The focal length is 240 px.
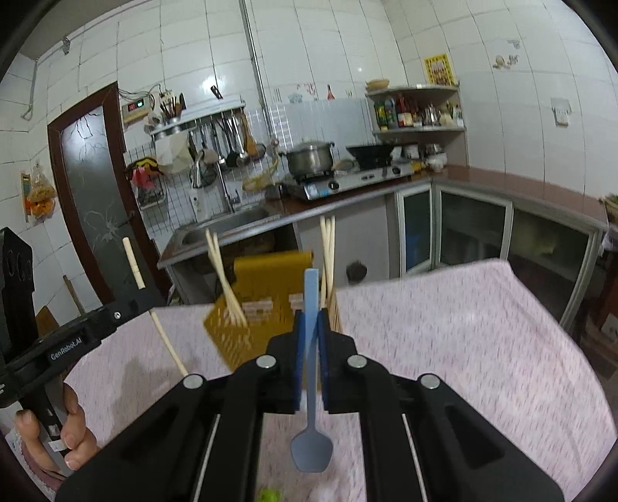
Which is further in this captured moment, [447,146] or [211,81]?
[447,146]

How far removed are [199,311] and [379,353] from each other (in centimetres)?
40.3

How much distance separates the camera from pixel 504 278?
35.7cm

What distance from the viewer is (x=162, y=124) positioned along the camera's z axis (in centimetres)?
101.4

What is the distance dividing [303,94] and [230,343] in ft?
5.322

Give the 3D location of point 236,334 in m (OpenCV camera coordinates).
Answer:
(-0.083, 0.091, 0.250)

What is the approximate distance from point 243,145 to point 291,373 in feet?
4.622

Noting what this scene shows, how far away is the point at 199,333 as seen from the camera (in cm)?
42.4

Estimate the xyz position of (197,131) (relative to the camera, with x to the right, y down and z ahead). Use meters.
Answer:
(-0.665, -0.723, 1.161)

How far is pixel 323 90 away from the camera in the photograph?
55.07 inches

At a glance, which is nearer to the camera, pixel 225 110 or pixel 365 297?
pixel 365 297

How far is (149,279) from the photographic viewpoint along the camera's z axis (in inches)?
54.35

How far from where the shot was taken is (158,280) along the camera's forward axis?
139.8 centimetres

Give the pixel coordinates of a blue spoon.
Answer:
(310, 425)

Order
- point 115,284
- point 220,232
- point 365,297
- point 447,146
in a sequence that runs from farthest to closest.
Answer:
point 447,146, point 115,284, point 220,232, point 365,297

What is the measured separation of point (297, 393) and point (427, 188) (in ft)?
4.828

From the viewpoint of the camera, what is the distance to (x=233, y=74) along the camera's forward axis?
1138 millimetres

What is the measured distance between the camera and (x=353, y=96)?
1495 millimetres
